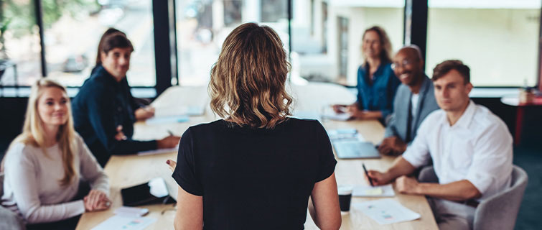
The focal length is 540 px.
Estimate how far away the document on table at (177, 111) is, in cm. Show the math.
Edge pixels: (155, 111), (204, 110)
Physical span across the view ≈ 38.0 cm
Span in pixels = √((204 - 155)² + (111 - 110)²) = 49 px
Depth = focal length × physical span / span in pixels = 540 × 38.0 / 49 = 418.8 cm
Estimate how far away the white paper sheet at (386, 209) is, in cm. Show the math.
Edge pixels: (352, 205), (420, 217)
Physical span across the view ≈ 28.5 cm
Span in pixels = √((420 - 352)² + (217 - 205)²) = 69 px
Depth = focal length × physical span / span in pixels = 540 × 28.5 / 69 = 223.0 cm
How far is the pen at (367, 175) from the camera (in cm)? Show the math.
Edge pixels: (362, 163), (373, 186)
Physical span across the view ≈ 12.0 cm
Span in pixels = √((373 - 362)² + (186 - 163)²) = 25 px
Depth = focal length × physical span / span in pixels = 540 × 12.0 / 25 = 259.2 cm
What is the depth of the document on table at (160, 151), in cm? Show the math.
Edge pixels: (137, 155), (178, 148)
Physical span across the view ≈ 23.6 cm
Span in pixels = √((178 - 137)² + (155 - 148)²) = 42 px
Depth = focal length × physical span / span in pixels = 540 × 23.6 / 42 = 303.4 cm
